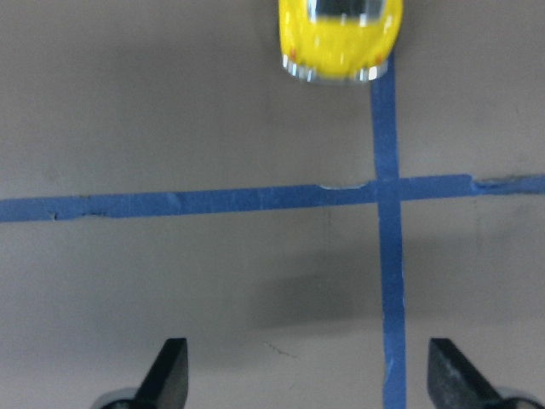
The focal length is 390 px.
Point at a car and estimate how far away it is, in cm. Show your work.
Pixel: (341, 38)
Endpoints: (280, 40), (395, 40)
Apparent span = 395 - 280 = 115 px
Physical span: about 4.2 cm
Depth = focal length * physical span / apparent span = 390 * 4.2 / 115 = 14.2 cm
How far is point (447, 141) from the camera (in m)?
0.17
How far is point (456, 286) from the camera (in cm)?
17.9
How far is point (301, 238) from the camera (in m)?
0.17
